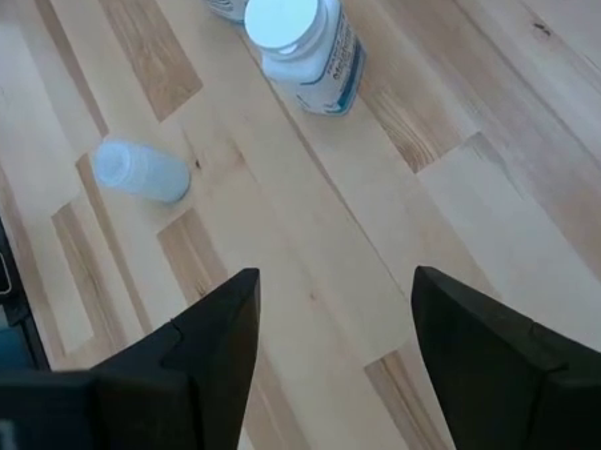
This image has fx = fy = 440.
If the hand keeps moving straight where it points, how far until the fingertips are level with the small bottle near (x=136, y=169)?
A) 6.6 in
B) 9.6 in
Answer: A) 6.6 in
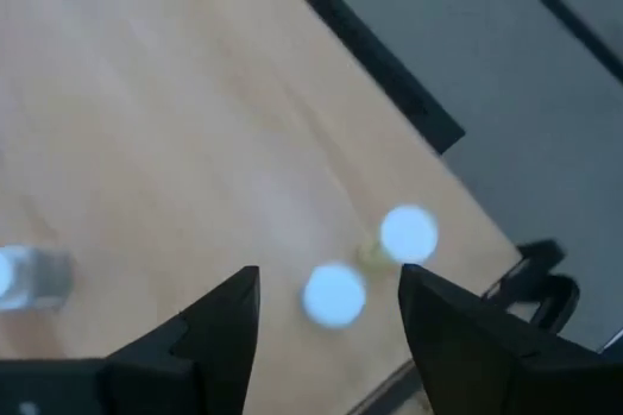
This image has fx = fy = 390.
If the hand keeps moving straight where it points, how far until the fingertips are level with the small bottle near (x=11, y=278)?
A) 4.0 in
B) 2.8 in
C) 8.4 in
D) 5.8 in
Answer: D) 5.8 in
